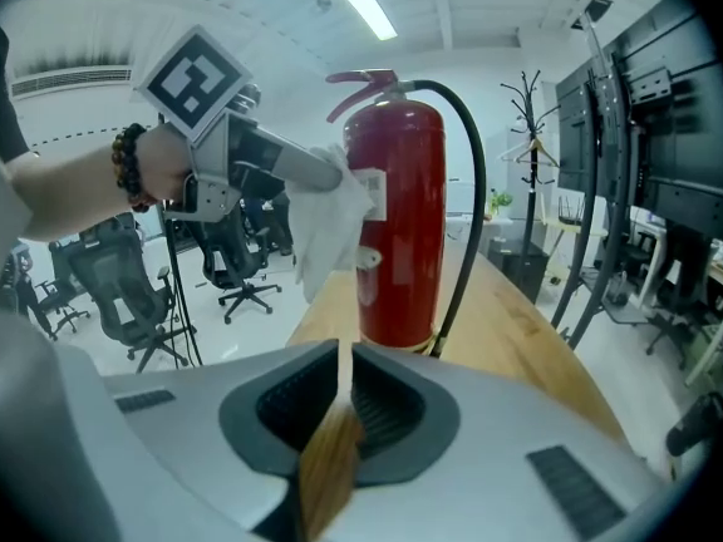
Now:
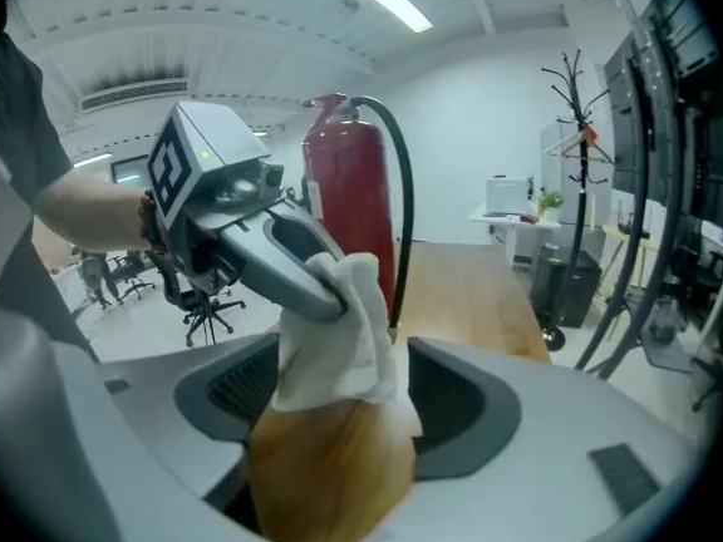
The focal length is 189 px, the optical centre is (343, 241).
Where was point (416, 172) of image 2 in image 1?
hidden
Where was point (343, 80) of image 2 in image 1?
[293, 82]
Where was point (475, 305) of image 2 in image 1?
[477, 297]
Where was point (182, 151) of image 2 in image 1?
moved
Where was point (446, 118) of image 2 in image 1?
hidden
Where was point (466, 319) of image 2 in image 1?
[477, 311]
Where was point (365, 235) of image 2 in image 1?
[431, 236]
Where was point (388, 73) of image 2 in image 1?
hidden
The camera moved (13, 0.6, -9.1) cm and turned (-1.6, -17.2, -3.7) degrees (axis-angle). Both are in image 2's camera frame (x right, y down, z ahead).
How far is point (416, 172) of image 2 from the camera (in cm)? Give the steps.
In image 1: hidden, so can't triangulate
Depth by eye: about 246.4 cm
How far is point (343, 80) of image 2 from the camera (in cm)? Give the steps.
In image 1: (293, 82)
Lens distortion: too large to triangulate
Depth by eye: about 275.3 cm
